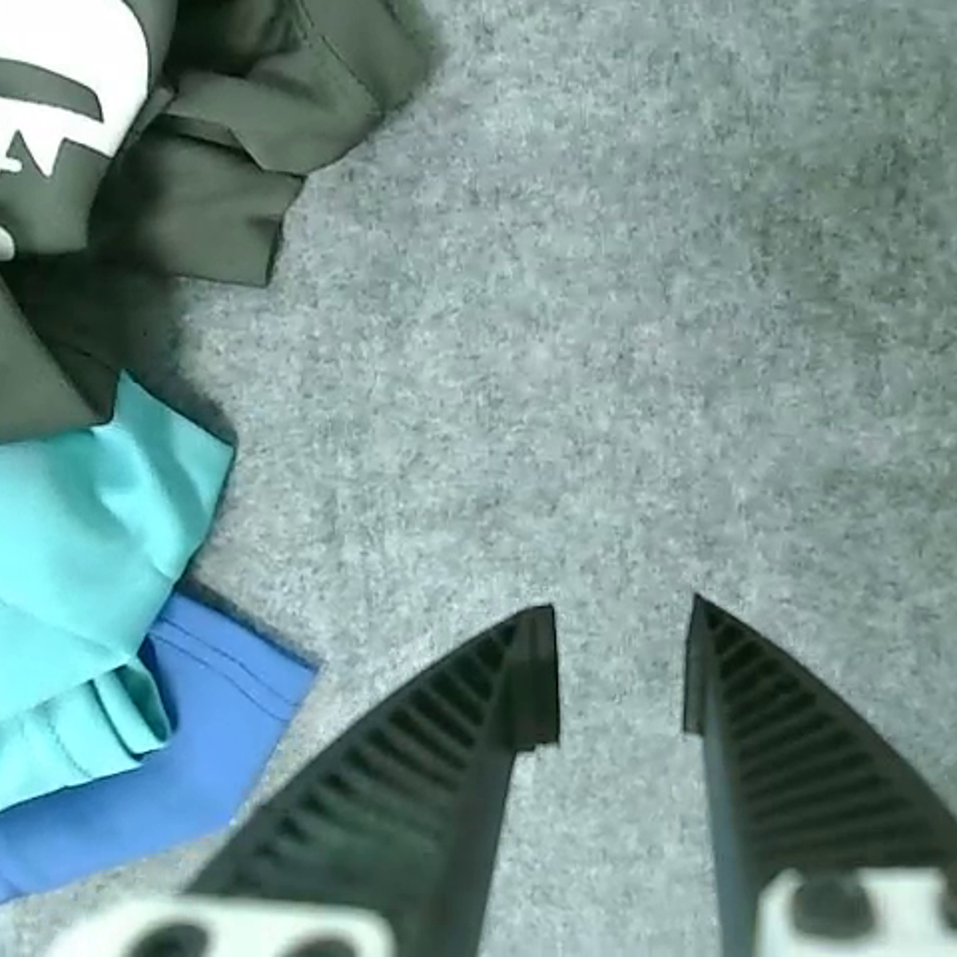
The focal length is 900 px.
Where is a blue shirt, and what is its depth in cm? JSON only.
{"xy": [112, 798], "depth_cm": 24.6}
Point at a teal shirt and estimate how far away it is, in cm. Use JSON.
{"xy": [82, 579], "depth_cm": 21.7}
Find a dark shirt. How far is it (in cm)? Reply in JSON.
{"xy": [214, 120], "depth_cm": 20.1}
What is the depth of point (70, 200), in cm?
19.0
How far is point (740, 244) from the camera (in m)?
0.224
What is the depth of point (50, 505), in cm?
21.2
